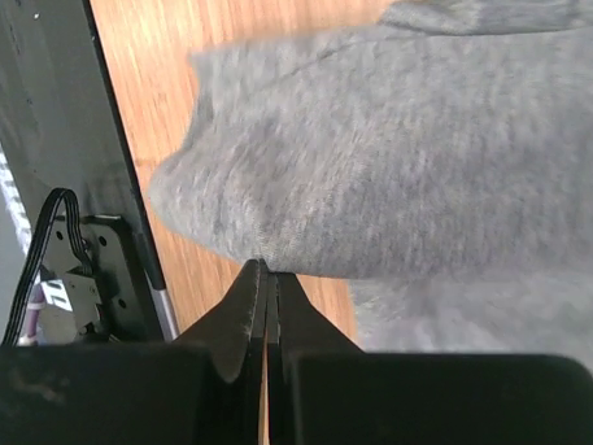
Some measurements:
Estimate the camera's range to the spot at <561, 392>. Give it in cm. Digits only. 3.3
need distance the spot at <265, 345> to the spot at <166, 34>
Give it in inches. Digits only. 6.6
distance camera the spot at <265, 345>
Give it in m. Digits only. 0.086
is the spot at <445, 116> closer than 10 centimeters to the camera No
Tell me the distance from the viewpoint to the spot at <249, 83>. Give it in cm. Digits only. 18.8
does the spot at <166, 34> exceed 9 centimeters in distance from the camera Yes
